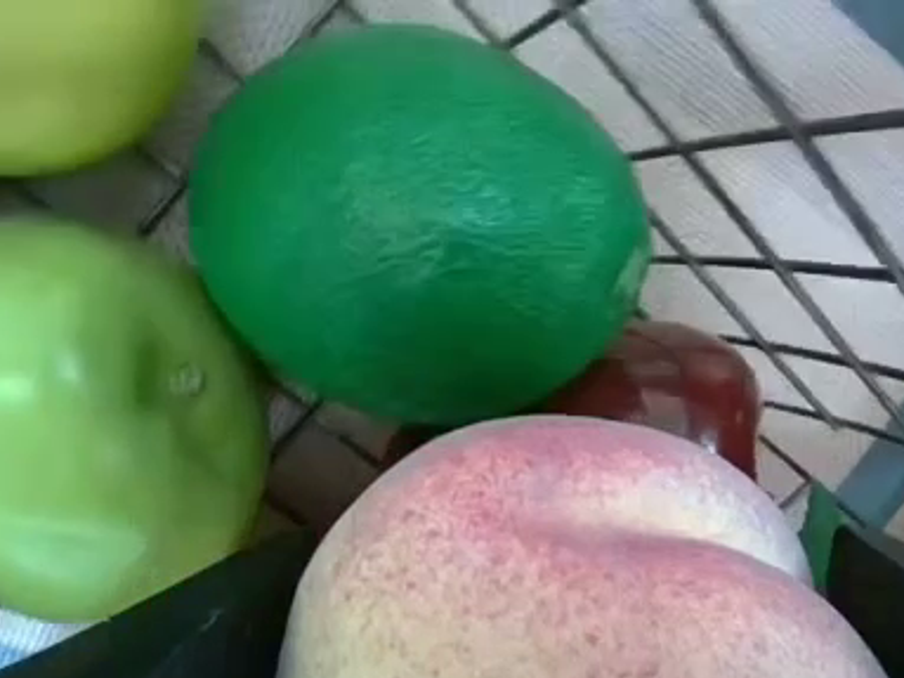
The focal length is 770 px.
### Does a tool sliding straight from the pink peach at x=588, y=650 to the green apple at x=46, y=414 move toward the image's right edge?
no

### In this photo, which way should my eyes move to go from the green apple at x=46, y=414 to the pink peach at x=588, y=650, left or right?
right

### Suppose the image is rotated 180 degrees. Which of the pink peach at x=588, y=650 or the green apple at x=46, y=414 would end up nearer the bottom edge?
the green apple

